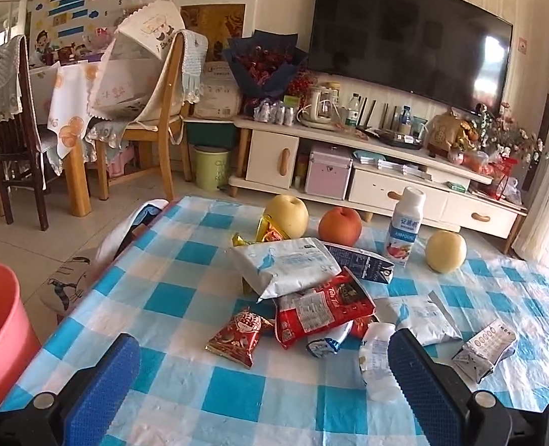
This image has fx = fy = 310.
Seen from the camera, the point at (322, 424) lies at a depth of 24.7 centimetres.
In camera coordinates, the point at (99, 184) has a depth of 159.9 centimetres.
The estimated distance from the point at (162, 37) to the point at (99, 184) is 92.3 centimetres.
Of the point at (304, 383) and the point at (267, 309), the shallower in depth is the point at (304, 383).
